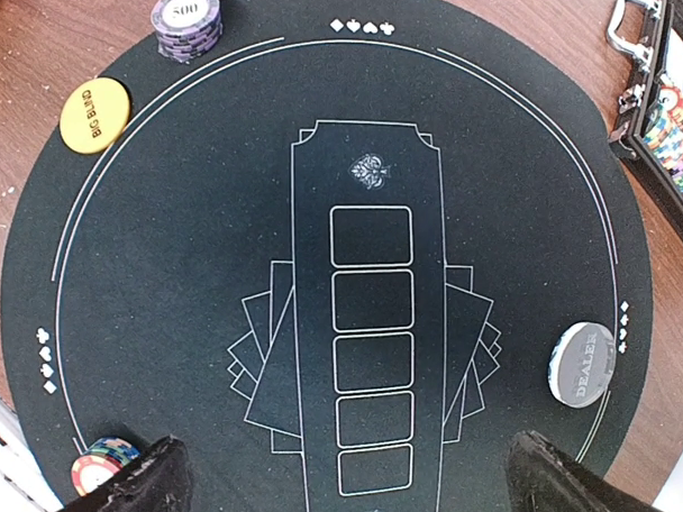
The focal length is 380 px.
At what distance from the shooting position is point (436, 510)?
0.698 ft

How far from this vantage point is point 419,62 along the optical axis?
0.710 feet

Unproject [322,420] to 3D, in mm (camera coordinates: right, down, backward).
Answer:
(-11, 94, -204)

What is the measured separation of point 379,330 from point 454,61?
177 millimetres

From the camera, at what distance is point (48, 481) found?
0.175 meters

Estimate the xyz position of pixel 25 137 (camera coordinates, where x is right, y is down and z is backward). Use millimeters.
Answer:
(-207, -78, -181)

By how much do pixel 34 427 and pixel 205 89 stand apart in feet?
0.796

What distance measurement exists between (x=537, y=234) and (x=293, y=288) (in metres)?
0.157

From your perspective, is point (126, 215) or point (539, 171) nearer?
point (126, 215)

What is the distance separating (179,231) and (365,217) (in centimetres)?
10.3

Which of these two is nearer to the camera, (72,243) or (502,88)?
(72,243)

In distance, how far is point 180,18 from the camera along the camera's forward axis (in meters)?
0.174

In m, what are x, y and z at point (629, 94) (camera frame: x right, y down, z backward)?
(0.225, -0.127, -0.221)

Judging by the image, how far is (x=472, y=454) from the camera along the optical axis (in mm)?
217

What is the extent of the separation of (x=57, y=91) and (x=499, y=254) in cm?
30.3

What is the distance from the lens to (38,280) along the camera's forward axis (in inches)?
7.11

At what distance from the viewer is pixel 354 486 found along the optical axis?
0.674 ft

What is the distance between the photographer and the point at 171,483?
0.083 meters

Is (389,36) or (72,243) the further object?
(389,36)

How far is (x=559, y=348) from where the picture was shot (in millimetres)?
221

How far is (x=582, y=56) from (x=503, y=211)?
16.8cm
